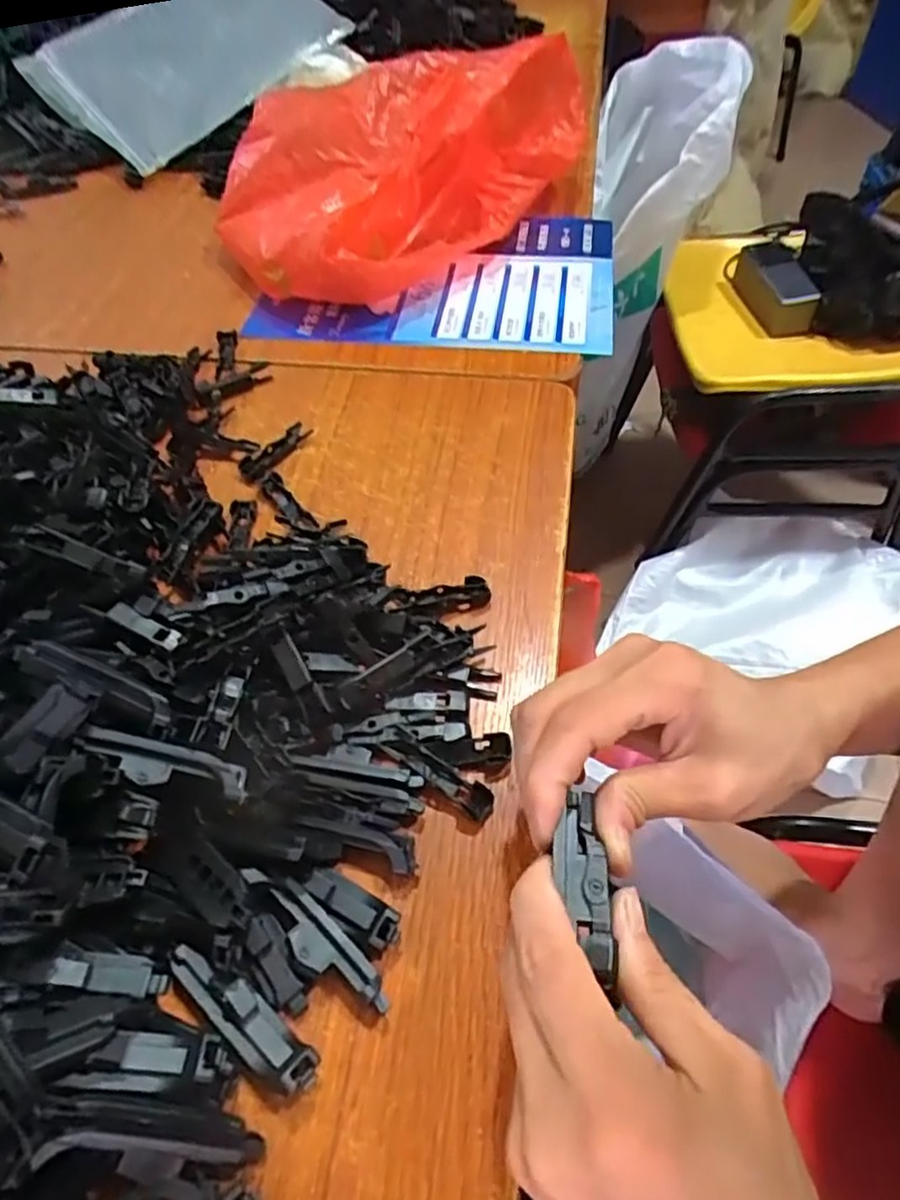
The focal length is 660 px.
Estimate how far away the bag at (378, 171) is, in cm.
55.9
